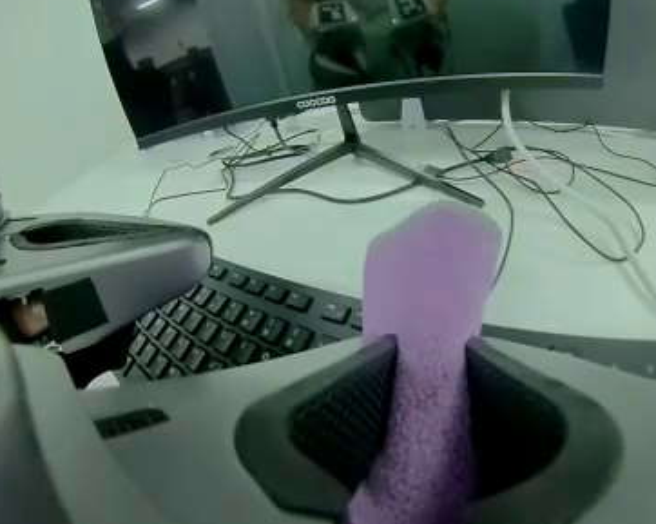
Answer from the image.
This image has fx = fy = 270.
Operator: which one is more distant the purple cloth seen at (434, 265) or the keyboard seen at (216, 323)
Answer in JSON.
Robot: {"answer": "keyboard"}
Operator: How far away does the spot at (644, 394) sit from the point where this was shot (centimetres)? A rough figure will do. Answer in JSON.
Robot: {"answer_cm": 3}
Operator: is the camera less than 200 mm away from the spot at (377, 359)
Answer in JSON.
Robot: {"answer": true}
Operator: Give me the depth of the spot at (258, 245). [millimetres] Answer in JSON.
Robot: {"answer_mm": 298}
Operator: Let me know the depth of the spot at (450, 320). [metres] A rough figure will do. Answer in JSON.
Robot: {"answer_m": 0.10}
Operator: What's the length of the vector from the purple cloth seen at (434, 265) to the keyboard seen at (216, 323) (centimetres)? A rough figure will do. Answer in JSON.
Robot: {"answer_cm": 15}
